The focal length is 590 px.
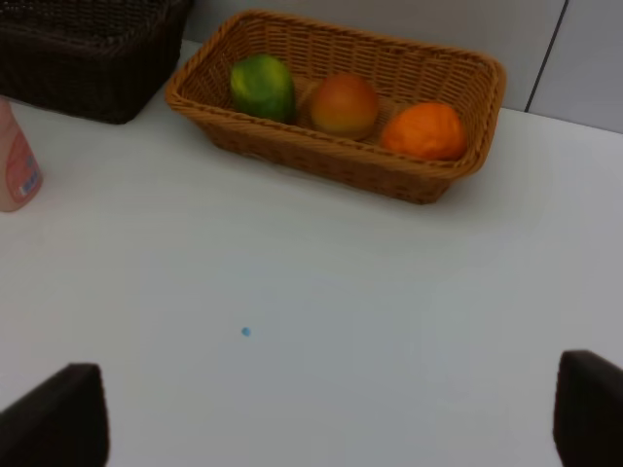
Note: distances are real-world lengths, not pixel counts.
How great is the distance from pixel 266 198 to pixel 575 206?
0.282 m

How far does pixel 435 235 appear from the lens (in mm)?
512

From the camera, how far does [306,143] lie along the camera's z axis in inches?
19.46

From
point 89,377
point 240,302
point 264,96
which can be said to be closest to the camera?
point 89,377

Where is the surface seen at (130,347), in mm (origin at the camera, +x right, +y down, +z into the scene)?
(-130, 80, 422)

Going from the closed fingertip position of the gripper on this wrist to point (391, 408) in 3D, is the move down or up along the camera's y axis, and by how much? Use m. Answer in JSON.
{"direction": "down", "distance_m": 0.087}

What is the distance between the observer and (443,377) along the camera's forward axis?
1.379ft

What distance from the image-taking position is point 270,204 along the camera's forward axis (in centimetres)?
52.4

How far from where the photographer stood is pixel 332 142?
499 millimetres

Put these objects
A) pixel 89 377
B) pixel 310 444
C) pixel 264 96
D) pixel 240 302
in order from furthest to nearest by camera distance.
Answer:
pixel 264 96 → pixel 240 302 → pixel 310 444 → pixel 89 377

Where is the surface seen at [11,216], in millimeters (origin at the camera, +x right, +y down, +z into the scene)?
(-251, -16, 496)

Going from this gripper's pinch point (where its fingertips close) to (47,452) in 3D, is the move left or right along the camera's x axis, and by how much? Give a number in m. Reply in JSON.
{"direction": "left", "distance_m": 0.045}

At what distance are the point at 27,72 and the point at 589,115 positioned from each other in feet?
1.792

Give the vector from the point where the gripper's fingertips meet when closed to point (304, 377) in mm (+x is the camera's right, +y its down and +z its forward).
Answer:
(-10, 69, 295)

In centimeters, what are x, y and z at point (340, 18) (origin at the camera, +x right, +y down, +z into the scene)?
(2.6, -22.3, 61.4)

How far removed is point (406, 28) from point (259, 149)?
0.657 feet

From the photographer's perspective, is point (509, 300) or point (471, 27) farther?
point (471, 27)

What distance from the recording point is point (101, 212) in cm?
50.5

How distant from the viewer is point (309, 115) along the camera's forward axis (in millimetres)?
597

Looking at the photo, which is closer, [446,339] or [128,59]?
[446,339]

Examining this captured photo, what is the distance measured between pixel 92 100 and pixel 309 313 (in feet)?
0.965

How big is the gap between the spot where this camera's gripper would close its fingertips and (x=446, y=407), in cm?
31.1

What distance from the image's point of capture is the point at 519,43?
57.3cm

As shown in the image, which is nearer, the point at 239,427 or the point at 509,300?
the point at 239,427

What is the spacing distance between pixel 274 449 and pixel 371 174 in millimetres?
244

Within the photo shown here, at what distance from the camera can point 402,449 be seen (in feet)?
1.259

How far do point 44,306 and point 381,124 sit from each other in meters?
0.347
